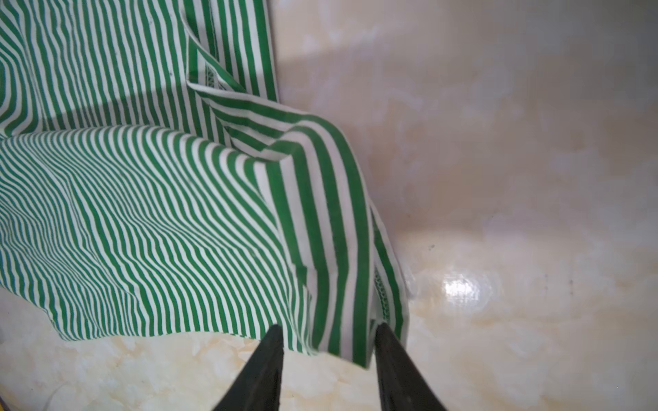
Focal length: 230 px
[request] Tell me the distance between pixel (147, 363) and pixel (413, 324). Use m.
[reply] Approximately 0.282 metres
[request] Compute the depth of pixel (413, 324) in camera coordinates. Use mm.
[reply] Approximately 144 millimetres
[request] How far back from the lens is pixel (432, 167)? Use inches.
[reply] Approximately 4.8 inches
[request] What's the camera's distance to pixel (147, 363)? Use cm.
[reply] Approximately 24.6 centimetres
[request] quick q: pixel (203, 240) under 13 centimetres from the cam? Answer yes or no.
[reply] No
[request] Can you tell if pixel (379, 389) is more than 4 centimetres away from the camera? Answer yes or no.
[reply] Yes
